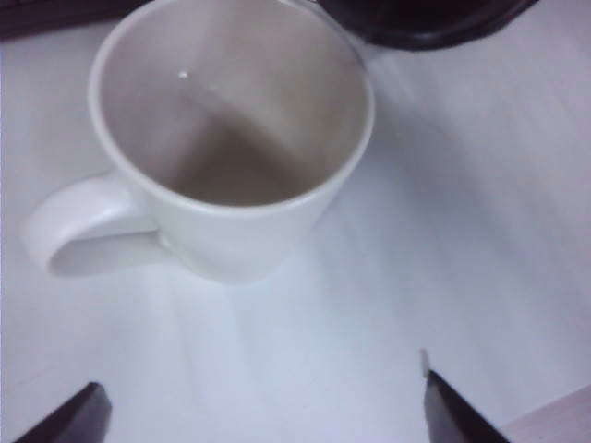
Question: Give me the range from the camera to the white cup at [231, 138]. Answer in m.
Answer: approximately 0.209 meters

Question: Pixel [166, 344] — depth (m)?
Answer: approximately 0.213 meters

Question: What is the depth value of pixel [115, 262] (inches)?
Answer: approximately 8.7 inches

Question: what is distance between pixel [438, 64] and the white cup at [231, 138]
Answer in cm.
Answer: approximately 18.6 centimeters

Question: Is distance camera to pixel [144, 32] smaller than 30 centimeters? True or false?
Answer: true

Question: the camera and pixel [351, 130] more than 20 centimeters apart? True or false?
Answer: false

